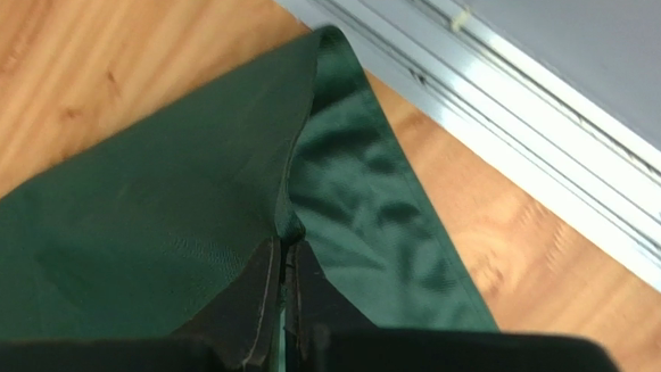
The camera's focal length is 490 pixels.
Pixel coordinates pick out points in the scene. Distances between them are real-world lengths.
- how far away is the point at x=275, y=290 from the point at x=108, y=115
Round it. Reply in plain English.
- The point at x=275, y=290 lies at a distance from the point at x=108, y=115 of about 27 cm.
- distance the point at x=462, y=280 and the point at x=305, y=15
Round it. Reply in plain English.
- The Euclidean distance from the point at x=462, y=280 to the point at x=305, y=15 measures 18 cm.
- How far is the point at x=514, y=207 away from the point at x=383, y=184? Round it. Reply in plain English.
- distance from the point at x=514, y=207 to the point at x=383, y=184 is roughly 7 cm
- Give the depth of the point at x=383, y=184 relative to the camera. Round it. Reply in plain English.
- Measured from the camera, the point at x=383, y=184 is 29 cm away.
- depth of the point at x=305, y=15
Round it. Reply in plain English.
- In this image, the depth of the point at x=305, y=15 is roughly 30 cm.
- The point at x=108, y=115 — depth? Round it. Reply in plain English.
- Seen from the camera, the point at x=108, y=115 lies at a depth of 32 cm.
